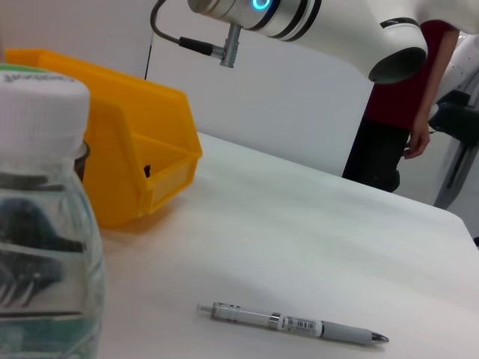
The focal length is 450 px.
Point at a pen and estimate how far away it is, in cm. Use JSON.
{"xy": [292, 324], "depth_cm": 34.1}
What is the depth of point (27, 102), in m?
0.114
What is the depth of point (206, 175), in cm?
62.9
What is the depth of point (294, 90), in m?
0.793
